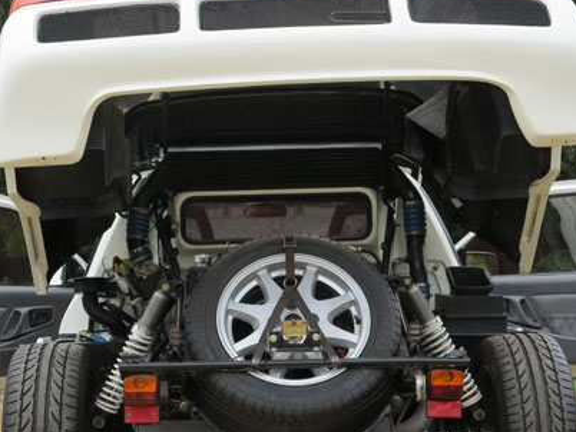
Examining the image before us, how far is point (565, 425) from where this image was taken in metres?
5.00

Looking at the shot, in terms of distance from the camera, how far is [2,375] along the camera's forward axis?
667cm

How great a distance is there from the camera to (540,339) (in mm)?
5287

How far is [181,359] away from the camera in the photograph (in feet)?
16.7

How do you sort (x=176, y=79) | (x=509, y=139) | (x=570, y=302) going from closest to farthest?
(x=176, y=79) → (x=509, y=139) → (x=570, y=302)

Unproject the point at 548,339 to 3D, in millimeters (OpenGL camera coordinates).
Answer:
(1076, -512, -5307)

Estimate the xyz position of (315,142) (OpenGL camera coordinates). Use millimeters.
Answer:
(130, 344, -5928)

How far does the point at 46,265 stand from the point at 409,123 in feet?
5.81

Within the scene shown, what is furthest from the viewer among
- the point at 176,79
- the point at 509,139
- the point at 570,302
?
the point at 570,302

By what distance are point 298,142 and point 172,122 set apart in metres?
0.60

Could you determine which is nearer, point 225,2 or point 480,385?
point 225,2

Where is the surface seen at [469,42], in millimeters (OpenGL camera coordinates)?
(627, 602, -4402)

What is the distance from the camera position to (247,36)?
14.4 ft

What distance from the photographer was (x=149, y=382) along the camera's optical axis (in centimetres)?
473

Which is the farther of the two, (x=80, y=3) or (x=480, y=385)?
(x=480, y=385)

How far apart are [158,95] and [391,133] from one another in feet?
3.59

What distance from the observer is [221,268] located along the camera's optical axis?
16.1 feet

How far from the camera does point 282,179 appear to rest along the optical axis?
5.85m

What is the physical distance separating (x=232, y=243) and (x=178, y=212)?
0.95 feet

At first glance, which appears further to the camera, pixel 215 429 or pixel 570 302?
pixel 570 302

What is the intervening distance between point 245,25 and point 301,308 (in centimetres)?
109

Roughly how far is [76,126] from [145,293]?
4.50ft

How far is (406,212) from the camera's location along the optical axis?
224 inches
